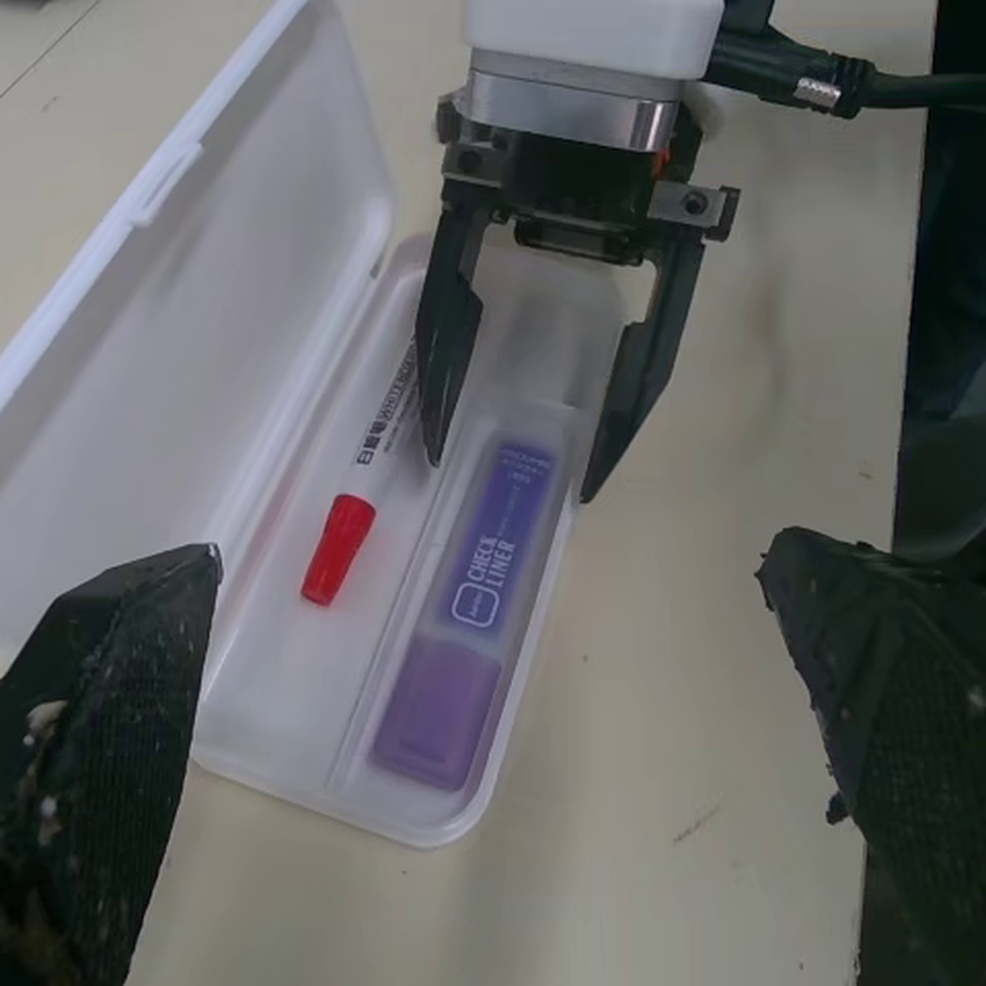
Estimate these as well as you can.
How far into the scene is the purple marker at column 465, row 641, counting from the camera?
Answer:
22.2 cm from the camera.
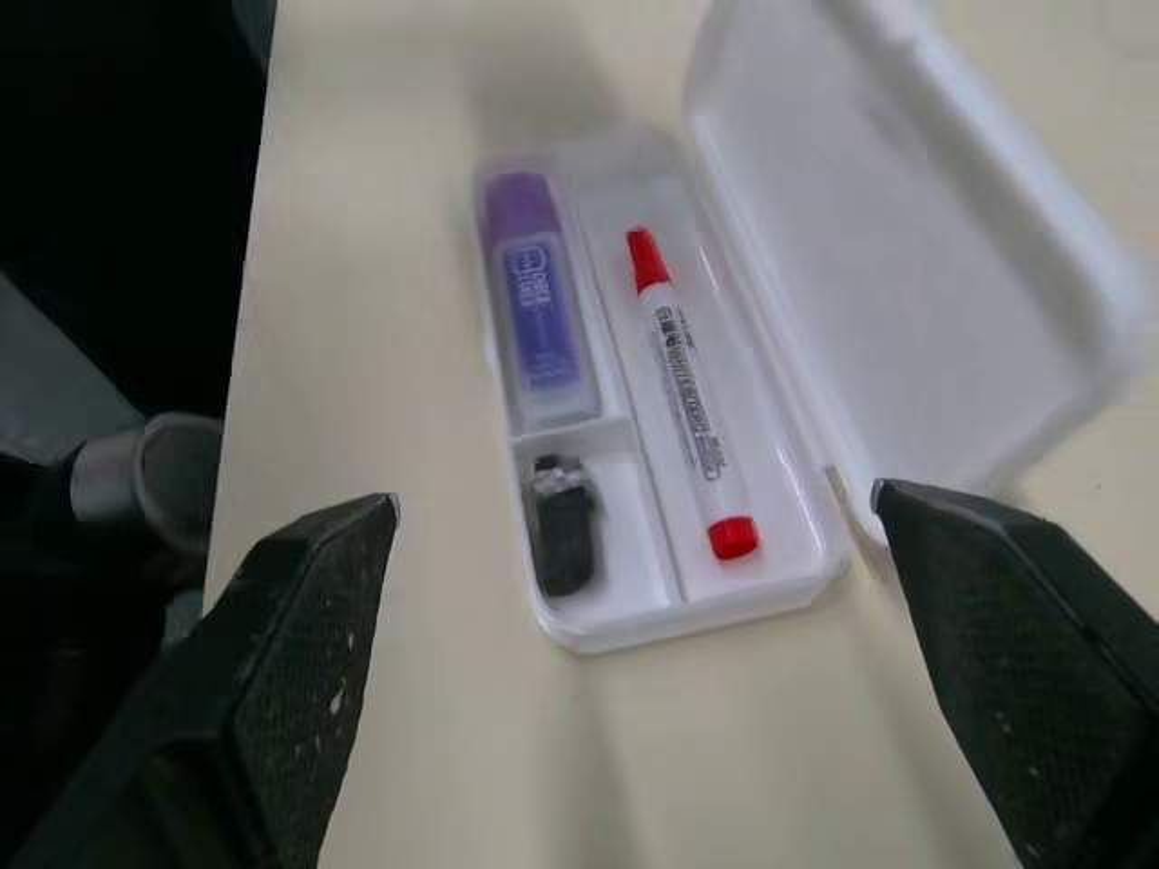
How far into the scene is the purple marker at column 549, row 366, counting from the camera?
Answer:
23.2 cm from the camera.
